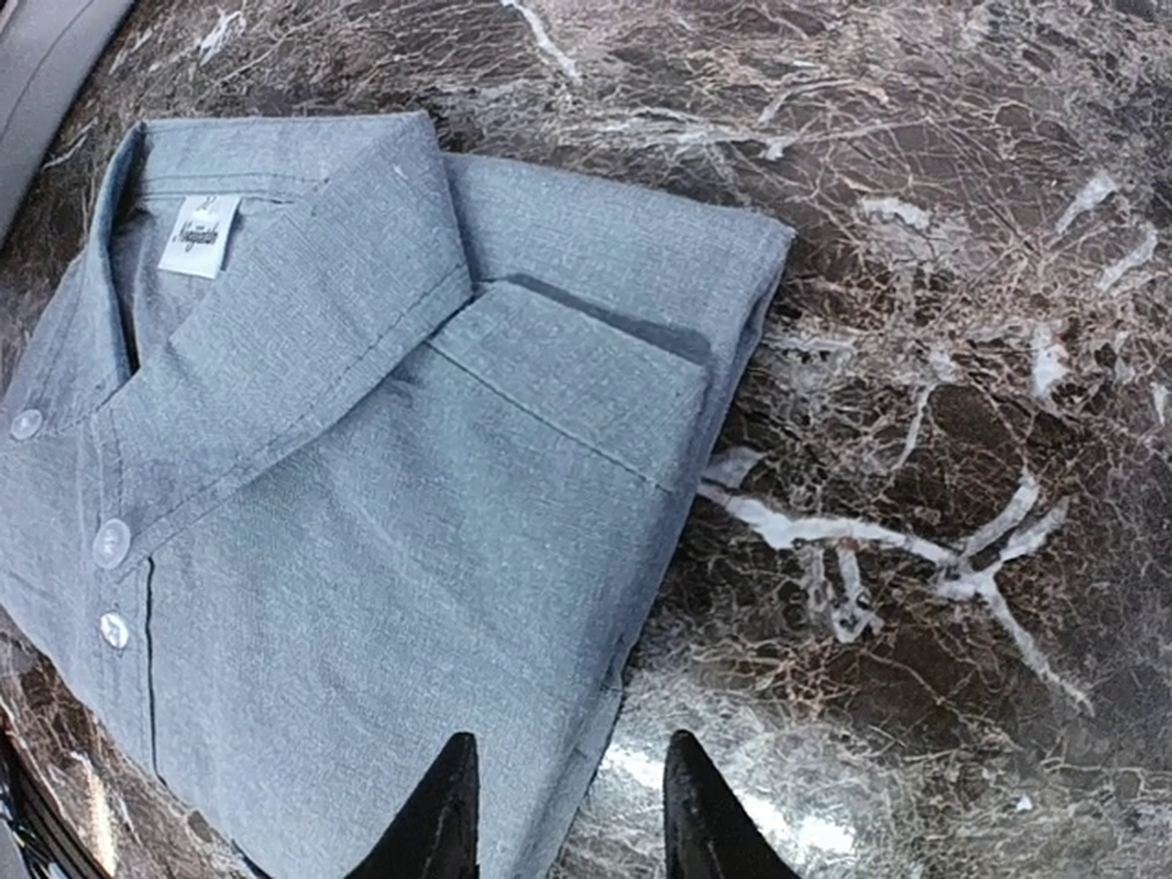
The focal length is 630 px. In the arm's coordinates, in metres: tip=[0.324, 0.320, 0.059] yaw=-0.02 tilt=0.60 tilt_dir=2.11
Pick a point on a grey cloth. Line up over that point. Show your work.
Grey cloth: pixel (396, 456)
Spot straight below the gripper: (640, 678)
Gap right in the image ~ -0.046 m
Gap up in the image ~ 0.051 m
Image right, in the arm's axes = (cos(yaw), sin(yaw)) = (cos(-0.02), sin(-0.02)) = (1.000, -0.020)
Image up, in the arm's axes = (-sin(yaw), cos(yaw)) = (0.020, 1.000)
Move = gap right * image right + gap up * image up = -0.046 * (1.000, -0.020) + 0.051 * (0.020, 1.000) = (-0.045, 0.052) m
Target = tip + move = (0.324, 0.320) + (-0.045, 0.052) = (0.279, 0.372) m
Length of the move = sqrt((-0.045)**2 + 0.052**2) = 0.069 m
Lined up before moving (within 0.02 m)? 0.069 >= 0.02, so no
